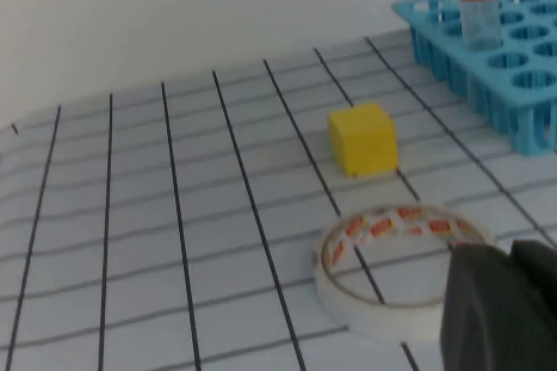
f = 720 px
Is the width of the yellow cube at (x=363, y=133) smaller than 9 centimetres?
Yes.
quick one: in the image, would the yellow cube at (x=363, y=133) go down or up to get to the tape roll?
Down.
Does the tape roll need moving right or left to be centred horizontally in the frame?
Left.
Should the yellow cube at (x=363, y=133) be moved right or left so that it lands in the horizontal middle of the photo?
Left.
